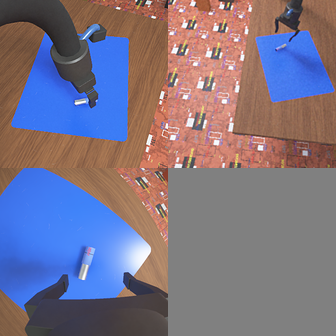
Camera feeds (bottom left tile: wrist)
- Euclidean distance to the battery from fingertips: 60mm
